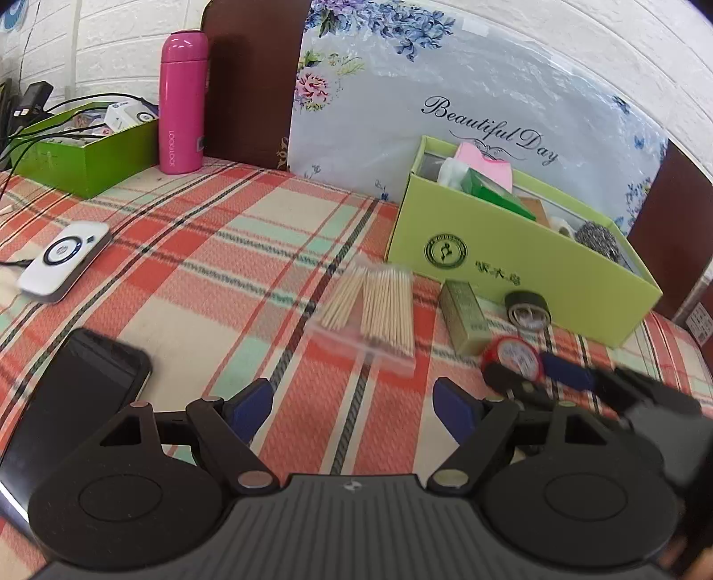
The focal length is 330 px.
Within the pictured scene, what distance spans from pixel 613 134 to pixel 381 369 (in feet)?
1.30

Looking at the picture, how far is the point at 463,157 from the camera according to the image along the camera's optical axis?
0.32 meters

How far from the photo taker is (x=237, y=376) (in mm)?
189

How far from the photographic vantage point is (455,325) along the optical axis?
0.24 m

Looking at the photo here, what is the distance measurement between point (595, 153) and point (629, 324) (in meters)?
0.21

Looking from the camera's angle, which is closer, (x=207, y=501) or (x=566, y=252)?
(x=207, y=501)

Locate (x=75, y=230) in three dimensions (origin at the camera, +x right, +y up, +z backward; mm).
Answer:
(-257, 66, -222)

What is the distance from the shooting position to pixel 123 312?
0.648ft

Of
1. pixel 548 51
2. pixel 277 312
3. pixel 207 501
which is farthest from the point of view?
pixel 548 51

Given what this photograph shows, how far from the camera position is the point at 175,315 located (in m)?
0.21

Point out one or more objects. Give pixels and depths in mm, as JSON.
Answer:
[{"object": "red tape", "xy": [513, 355], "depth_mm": 221}, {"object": "black phone", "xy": [76, 402], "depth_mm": 136}, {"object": "pink bottle", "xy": [183, 101], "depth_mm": 321}, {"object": "toothpicks", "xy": [374, 308], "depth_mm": 242}, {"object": "darker green box", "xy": [86, 151], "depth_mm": 255}, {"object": "floral board", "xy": [446, 112], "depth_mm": 327}]

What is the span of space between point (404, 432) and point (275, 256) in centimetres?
17.4

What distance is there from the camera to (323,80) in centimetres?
33.1

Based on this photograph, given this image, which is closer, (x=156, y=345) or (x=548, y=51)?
(x=156, y=345)

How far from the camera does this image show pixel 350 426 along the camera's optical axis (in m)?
0.18

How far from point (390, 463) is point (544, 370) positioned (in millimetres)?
136

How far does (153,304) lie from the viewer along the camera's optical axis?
0.690 feet

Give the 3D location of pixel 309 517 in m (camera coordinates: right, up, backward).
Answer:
(-0.007, -0.038, -0.049)
